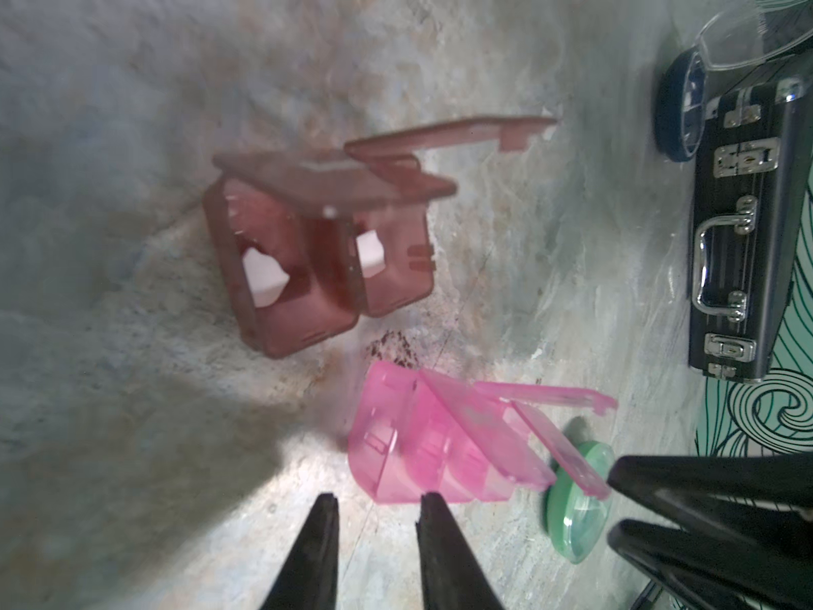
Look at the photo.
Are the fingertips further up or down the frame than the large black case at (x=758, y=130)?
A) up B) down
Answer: B
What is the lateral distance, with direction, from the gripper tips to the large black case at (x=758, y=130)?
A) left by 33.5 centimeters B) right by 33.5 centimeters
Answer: B
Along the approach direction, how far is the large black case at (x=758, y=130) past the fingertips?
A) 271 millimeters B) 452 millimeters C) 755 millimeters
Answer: A
